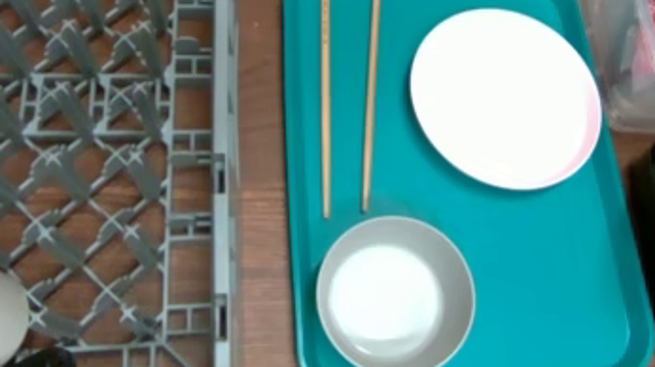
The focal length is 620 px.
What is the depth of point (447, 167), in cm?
55.3
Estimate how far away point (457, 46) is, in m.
0.593
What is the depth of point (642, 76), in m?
0.535
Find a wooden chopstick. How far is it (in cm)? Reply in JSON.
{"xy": [373, 25], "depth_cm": 59.1}
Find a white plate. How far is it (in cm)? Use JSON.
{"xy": [504, 97], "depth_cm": 58.7}
